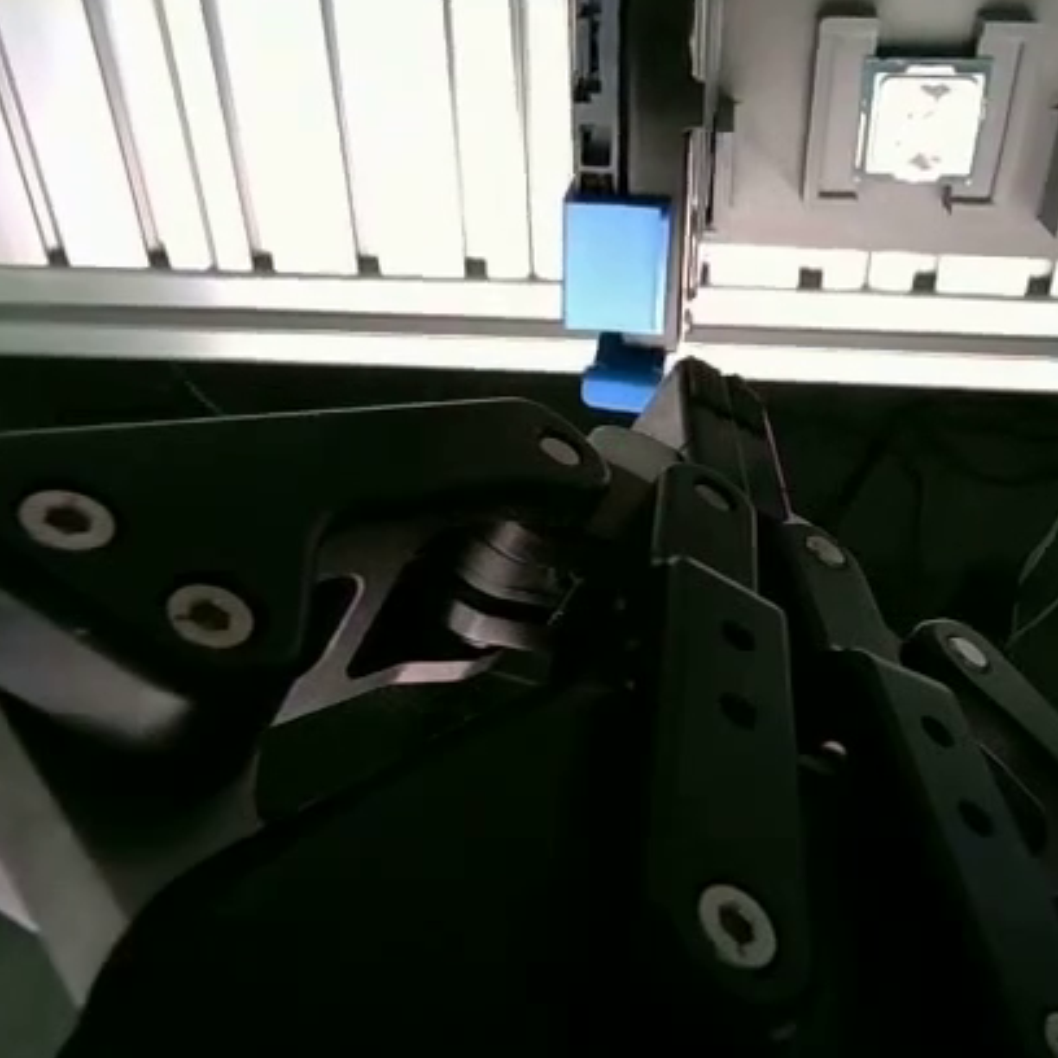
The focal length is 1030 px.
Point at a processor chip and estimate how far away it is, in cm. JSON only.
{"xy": [921, 115], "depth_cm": 31.0}
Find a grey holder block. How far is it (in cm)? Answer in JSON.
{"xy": [846, 40], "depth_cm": 30.3}
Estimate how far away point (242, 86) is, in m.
0.340
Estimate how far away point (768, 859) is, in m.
0.072
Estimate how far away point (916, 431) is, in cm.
131.4
